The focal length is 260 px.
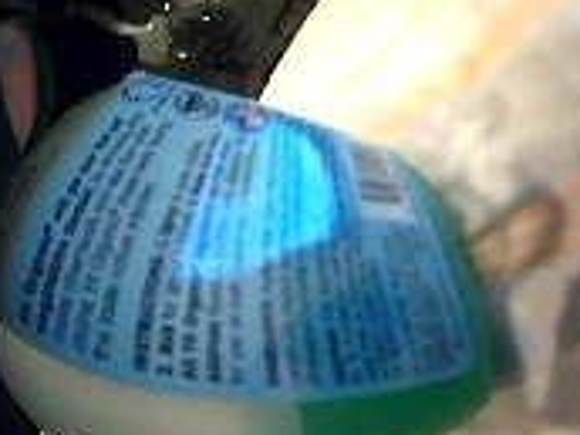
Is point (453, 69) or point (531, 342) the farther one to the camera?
point (453, 69)

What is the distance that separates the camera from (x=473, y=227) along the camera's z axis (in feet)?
0.224

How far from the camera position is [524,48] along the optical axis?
0.052 metres

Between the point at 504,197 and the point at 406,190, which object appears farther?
the point at 406,190

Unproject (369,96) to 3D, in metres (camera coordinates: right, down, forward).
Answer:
(0.045, -0.073, 0.137)

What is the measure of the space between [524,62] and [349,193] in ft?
0.260

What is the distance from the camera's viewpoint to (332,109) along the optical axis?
17.7 cm

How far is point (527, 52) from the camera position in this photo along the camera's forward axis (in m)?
0.051

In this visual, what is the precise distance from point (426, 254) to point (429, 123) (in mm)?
61

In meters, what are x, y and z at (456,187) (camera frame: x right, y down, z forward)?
(0.058, -0.010, 0.076)

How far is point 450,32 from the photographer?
8.5 centimetres

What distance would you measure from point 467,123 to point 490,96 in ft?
0.045

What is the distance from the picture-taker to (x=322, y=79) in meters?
0.208

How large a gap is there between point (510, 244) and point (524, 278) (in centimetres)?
1.1

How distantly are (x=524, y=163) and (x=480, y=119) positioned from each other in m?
0.025

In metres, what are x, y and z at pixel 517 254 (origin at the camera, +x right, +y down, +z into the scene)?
(0.063, 0.012, 0.053)

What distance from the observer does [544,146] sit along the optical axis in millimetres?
48

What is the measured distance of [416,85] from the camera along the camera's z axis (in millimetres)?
102

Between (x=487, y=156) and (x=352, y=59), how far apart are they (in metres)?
0.144

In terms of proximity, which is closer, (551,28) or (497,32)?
(551,28)

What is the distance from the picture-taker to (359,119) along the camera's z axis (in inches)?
5.59
